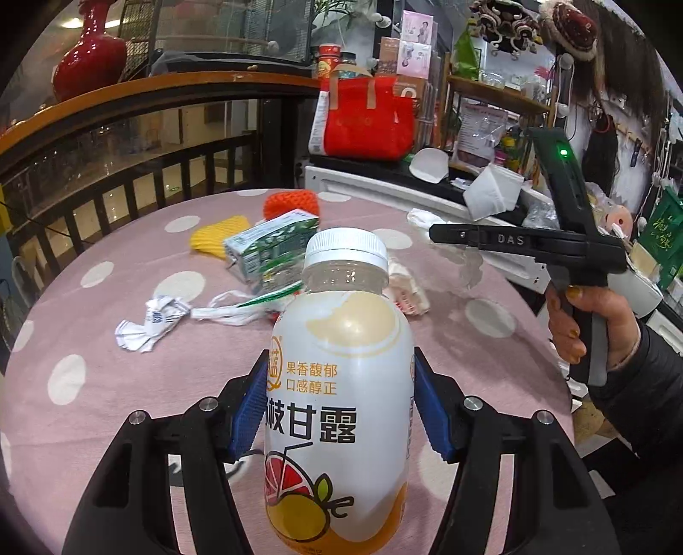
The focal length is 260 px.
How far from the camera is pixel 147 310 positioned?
0.20 metres

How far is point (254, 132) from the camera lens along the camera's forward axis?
3.696ft

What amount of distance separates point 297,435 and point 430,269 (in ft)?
1.04

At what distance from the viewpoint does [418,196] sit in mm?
625

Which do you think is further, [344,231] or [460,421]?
[344,231]

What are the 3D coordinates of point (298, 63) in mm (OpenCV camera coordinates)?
(-146, -735, 621)

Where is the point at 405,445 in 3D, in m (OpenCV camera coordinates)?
(0.024, 0.060, 0.084)

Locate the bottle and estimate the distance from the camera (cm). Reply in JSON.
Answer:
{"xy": [337, 410], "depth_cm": 7.8}

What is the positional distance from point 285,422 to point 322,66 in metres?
0.99

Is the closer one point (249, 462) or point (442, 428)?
point (442, 428)

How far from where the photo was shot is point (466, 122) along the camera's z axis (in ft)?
2.13

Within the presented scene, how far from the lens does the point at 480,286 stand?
13.08 inches

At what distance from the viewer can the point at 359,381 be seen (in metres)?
0.08

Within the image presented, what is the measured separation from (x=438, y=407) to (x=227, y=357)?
0.19 m

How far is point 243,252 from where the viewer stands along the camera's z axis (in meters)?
0.27

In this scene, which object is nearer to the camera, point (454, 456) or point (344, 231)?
point (454, 456)

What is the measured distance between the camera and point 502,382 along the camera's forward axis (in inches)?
8.24

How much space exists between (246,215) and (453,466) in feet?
1.55
